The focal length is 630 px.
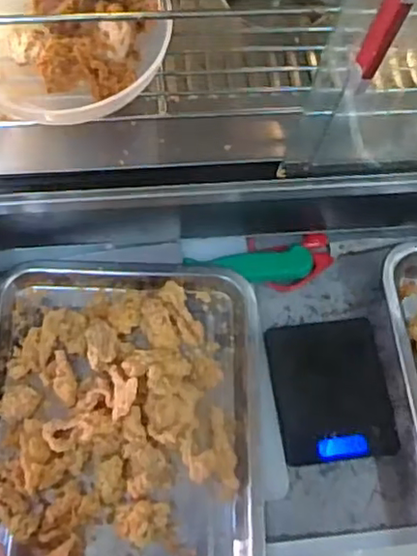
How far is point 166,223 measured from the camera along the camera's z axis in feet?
2.120

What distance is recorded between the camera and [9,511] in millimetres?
545

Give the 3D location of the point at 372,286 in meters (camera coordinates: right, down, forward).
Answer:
(0.168, 0.007, 0.658)

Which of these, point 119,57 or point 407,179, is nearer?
point 119,57

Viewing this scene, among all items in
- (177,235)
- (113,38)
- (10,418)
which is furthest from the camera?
(177,235)

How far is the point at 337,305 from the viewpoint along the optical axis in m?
0.651

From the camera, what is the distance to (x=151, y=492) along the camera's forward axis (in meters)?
0.561

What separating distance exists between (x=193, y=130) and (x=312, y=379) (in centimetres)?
31.5

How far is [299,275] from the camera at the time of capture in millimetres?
650

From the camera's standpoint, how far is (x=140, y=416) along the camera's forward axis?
566 mm

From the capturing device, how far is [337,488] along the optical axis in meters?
0.596

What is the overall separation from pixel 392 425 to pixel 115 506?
257 millimetres

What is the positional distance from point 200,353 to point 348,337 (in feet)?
0.467

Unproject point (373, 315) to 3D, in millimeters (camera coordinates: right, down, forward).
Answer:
(166, 36, 653)

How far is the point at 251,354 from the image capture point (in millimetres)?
604

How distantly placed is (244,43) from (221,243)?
20.3cm

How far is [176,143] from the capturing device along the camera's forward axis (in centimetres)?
73.1

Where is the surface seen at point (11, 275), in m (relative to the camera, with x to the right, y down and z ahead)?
(-0.191, -0.003, 0.606)

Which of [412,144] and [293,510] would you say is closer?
[293,510]

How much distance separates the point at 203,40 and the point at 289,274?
9.75 inches

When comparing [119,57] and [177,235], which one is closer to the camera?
[119,57]

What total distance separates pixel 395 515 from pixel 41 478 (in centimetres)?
31.0

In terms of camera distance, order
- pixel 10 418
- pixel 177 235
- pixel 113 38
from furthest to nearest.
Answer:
pixel 177 235 → pixel 10 418 → pixel 113 38
